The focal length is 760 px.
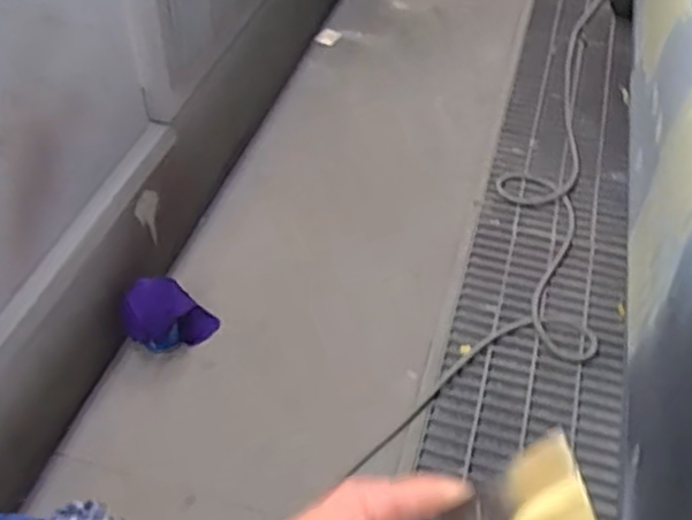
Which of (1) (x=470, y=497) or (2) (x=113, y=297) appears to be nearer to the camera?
(1) (x=470, y=497)

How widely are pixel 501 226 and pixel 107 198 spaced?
114.0 cm

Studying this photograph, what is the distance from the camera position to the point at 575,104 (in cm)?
265.0

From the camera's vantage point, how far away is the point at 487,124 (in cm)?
251.4

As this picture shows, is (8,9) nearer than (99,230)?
Yes

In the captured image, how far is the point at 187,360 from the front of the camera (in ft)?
6.022

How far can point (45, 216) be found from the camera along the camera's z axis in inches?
54.18

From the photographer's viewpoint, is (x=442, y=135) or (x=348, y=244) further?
(x=442, y=135)

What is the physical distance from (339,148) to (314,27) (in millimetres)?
536

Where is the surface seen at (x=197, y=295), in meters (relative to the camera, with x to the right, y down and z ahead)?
(-0.380, 0.090, 1.946)

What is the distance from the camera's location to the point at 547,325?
1.966 m

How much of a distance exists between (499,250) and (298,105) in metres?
0.946

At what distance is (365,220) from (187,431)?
0.882 meters

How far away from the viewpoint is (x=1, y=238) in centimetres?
125.3

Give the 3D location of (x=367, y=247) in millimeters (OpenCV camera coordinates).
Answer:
(63, -35, 2189)

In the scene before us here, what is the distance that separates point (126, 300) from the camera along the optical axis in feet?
5.954

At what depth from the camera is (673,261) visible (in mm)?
1208

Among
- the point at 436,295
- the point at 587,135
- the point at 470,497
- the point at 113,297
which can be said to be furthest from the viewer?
the point at 587,135

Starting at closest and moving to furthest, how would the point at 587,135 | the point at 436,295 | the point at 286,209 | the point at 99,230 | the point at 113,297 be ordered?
the point at 99,230
the point at 113,297
the point at 436,295
the point at 286,209
the point at 587,135

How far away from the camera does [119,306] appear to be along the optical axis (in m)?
1.832

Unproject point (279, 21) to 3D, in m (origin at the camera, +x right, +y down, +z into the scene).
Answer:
(-0.206, -0.738, 2.362)

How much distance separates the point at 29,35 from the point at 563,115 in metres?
1.811

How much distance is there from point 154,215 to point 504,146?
3.788ft
